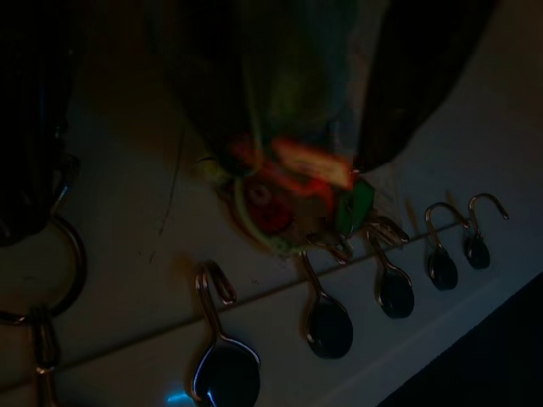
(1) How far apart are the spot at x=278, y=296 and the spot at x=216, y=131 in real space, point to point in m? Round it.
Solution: approx. 0.06 metres
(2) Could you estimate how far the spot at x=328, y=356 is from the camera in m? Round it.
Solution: approx. 0.13 metres
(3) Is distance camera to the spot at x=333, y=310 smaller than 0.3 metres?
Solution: yes
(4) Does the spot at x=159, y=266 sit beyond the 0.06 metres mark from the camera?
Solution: yes
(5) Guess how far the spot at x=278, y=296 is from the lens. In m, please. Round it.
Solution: approx. 0.12 metres
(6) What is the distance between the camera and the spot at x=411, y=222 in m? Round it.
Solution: approx. 0.18 metres
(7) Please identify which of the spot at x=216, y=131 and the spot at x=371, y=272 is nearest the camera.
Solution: the spot at x=216, y=131
